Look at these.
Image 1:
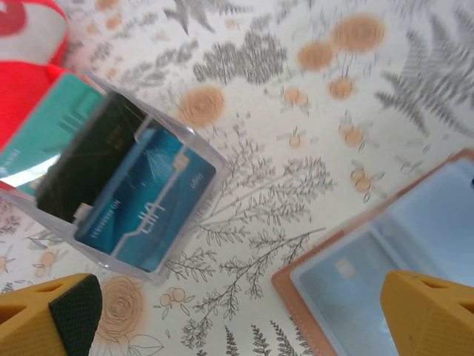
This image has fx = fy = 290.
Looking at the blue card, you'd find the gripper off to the right in this shot.
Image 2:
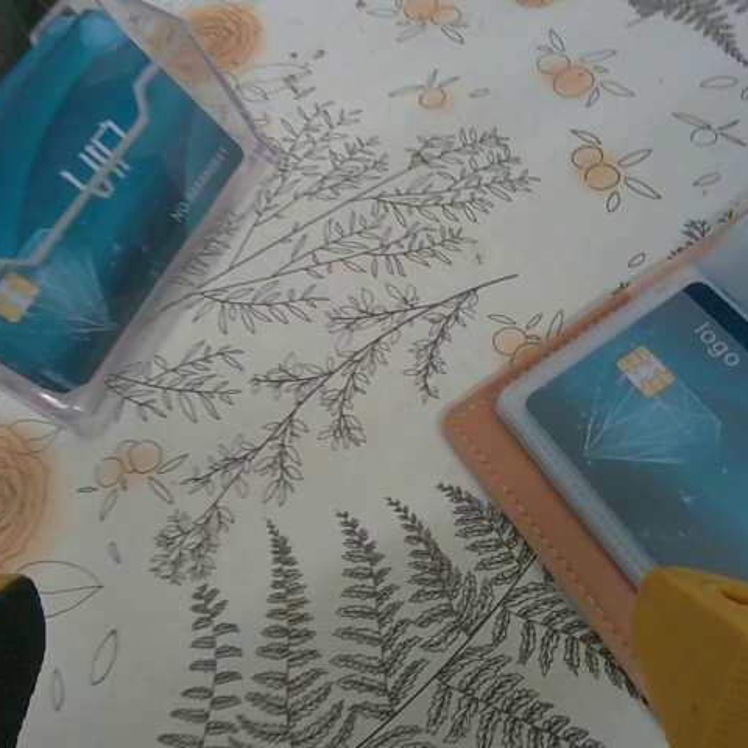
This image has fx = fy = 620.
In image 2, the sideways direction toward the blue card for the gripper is right.
